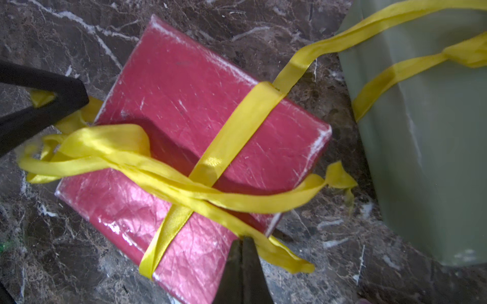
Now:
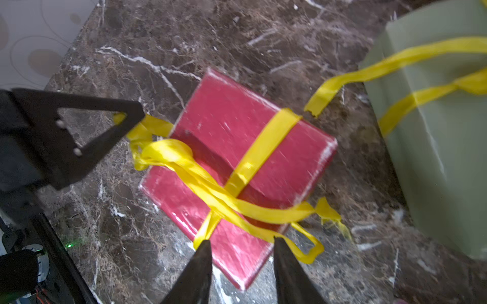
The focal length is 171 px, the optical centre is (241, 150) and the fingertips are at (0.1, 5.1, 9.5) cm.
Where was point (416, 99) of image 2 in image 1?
[397, 73]
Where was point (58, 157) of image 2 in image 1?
out of view
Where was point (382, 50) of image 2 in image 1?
[361, 9]
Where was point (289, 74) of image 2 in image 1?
[255, 42]
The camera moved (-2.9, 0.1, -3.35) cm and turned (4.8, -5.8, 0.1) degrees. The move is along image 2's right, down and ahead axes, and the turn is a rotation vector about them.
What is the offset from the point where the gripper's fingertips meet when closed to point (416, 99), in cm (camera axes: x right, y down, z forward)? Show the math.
Same point in image 1: (397, 73)
Lens distortion: small
With the camera's turn undone = (397, 73) rotated by (-4.8, 5.8, -0.1) degrees = (425, 82)
Parallax in y = 82 - 99 = -17 px
Pixels from centre = 82 - 150 = -68 px
Depth = (focal length * move down - pixels from centre * move ahead) / parallax = (171 * 0.1 - (-68) * (-3.35)) / (-17) = (17.1 - 227.8) / (-17) = -210.7 / (-17) = 12.4 cm
Right of the camera: about 12.7 cm
Down from the camera: about -3.5 cm
Offset = (right, down, depth) - fingertips = (12.7, -3.5, 12.4) - (0.1, 5.1, 9.5) = (12.6, -8.6, 2.9) cm
Is that point where the fingertips would close? no
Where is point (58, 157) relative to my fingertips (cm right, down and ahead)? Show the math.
Same point in image 1: out of view, so can't triangulate
Estimated depth: about 12.1 cm
Right of the camera = (x - centre x) * depth / focal length = (58 - 241) * 12.1 / 171 = -12.9 cm
Down from the camera = (y - centre y) * depth / focal length = (157 - 150) * 12.1 / 171 = 0.5 cm
Offset = (right, down, depth) - fingertips = (-12.9, 0.5, 12.1) - (0.1, 5.1, 9.5) = (-13.0, -4.6, 2.6) cm
Is that point where the fingertips would close? no
